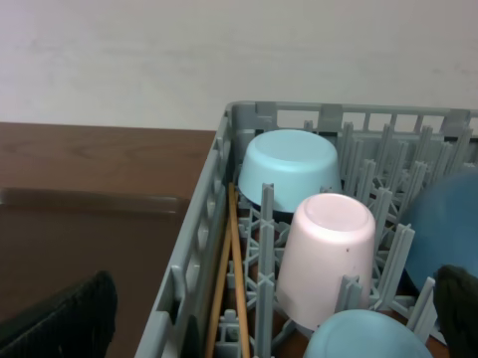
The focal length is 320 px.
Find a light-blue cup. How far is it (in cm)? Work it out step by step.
Pixel: (289, 162)
Opposite edges: (241, 171), (338, 171)
Apparent span = 338 - 241 = 97 px
True span ≈ 10.1 cm
Distance from the camera = focal length · true span / apparent span = 320 · 10.1 / 97 = 33.3 cm
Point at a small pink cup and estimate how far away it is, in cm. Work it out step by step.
Pixel: (332, 235)
Opposite edges: (284, 255), (372, 269)
Apparent span = √((372 - 284)² + (269 - 255)²) = 89 px
True span ≈ 6.2 cm
Distance from the camera = focal length · true span / apparent span = 320 · 6.2 / 89 = 22.3 cm
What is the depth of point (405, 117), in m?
0.512
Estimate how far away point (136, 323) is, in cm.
26.5
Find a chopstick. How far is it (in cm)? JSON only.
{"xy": [241, 299], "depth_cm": 26.3}
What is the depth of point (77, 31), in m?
0.544
